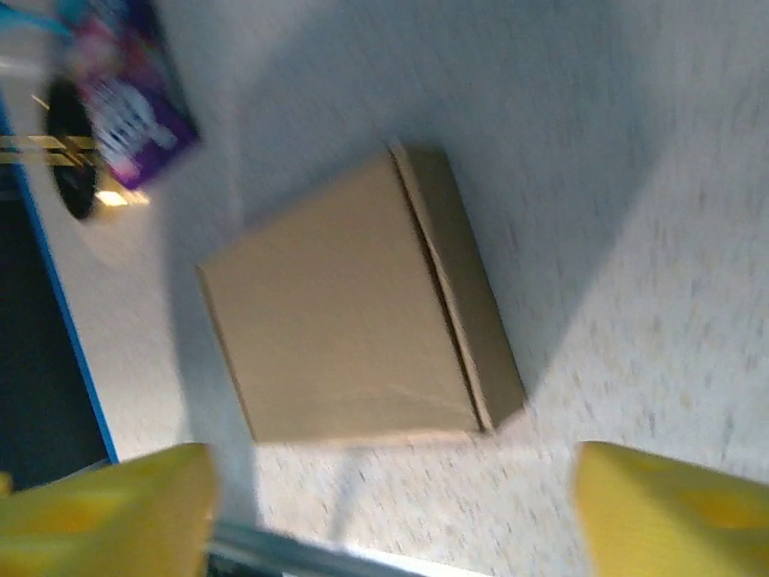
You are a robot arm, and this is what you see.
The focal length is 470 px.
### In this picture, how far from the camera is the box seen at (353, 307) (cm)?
about 24.7 cm

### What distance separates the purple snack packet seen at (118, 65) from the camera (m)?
about 0.378 m

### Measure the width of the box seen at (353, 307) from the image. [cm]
about 13.6 cm

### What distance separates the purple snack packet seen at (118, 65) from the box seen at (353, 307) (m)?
about 0.307 m

